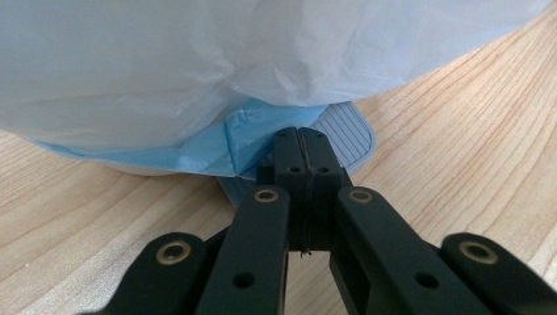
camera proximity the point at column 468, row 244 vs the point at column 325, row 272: the point at column 468, row 244
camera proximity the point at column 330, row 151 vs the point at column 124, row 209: the point at column 330, row 151
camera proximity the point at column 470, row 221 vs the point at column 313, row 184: the point at column 313, row 184
